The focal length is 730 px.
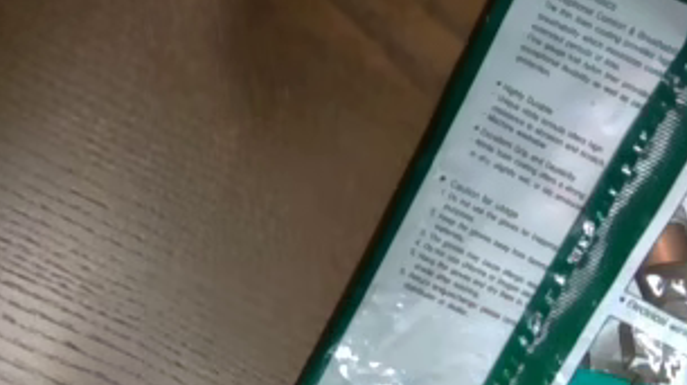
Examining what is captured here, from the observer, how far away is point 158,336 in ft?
0.78

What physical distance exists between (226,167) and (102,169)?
0.04 metres

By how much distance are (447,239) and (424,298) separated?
20 mm

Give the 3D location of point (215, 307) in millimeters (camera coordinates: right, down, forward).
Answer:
(-43, 38, 238)

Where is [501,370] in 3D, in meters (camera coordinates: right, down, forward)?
(0.051, 0.059, 0.241)

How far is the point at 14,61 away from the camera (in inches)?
8.49

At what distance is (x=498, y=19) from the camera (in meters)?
0.23

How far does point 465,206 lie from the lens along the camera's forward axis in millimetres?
234

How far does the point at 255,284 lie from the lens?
0.783ft

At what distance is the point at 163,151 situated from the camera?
227 millimetres

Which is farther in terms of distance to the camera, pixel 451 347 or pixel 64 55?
pixel 451 347

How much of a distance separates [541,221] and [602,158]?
0.03 metres

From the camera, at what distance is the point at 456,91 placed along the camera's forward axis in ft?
0.76

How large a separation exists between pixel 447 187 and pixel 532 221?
1.16 inches

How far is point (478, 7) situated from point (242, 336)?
13.0 centimetres

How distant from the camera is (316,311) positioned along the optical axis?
0.24 metres

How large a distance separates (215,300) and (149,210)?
3.6 cm

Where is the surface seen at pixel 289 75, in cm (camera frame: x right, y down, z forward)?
(-1.7, -3.6, 22.9)

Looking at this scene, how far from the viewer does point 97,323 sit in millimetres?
233
